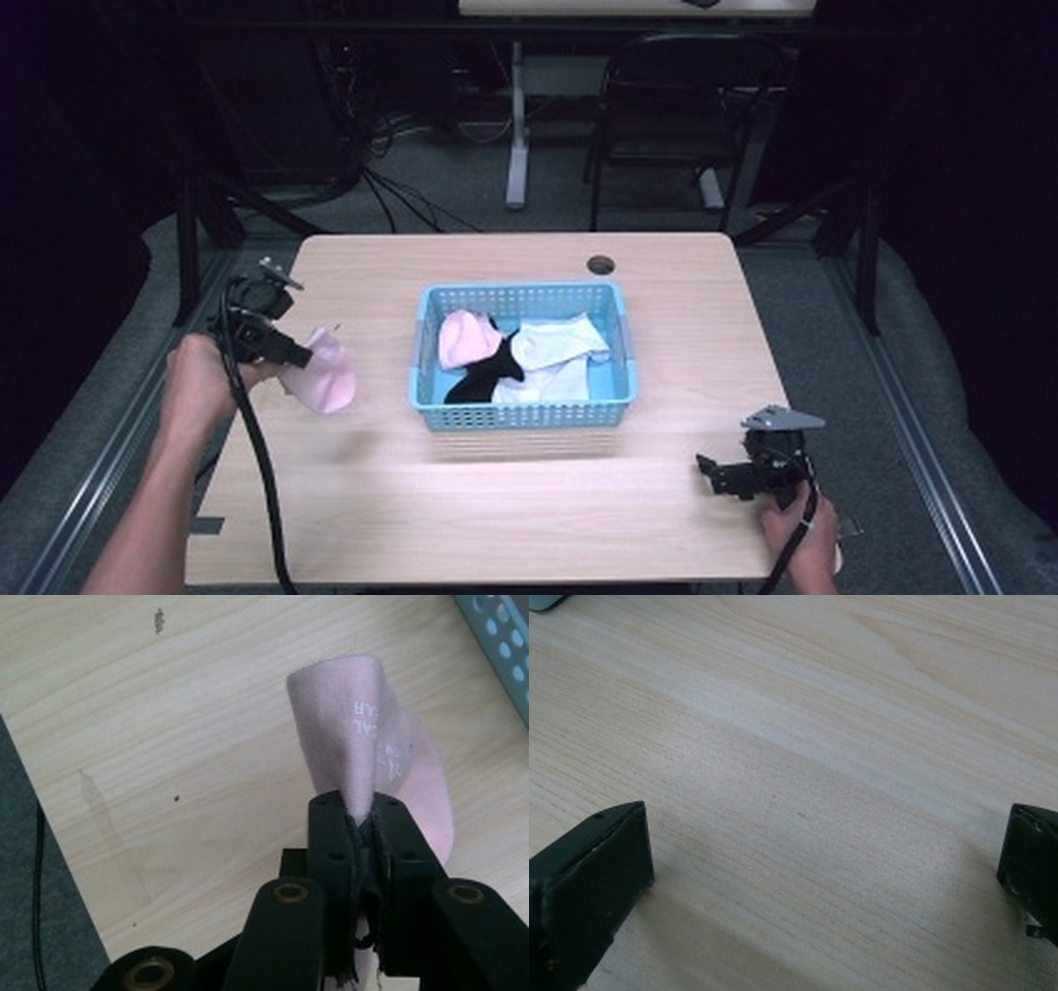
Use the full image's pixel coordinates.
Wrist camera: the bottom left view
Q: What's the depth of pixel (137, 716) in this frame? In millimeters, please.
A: 269 mm
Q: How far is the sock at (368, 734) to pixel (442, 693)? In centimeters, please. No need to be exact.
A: 16 cm
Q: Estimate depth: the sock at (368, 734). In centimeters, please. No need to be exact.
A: 11 cm
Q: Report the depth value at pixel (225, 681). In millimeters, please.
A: 263 mm
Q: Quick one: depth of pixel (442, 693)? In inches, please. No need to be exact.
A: 10 in
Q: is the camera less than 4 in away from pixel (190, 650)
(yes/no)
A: no
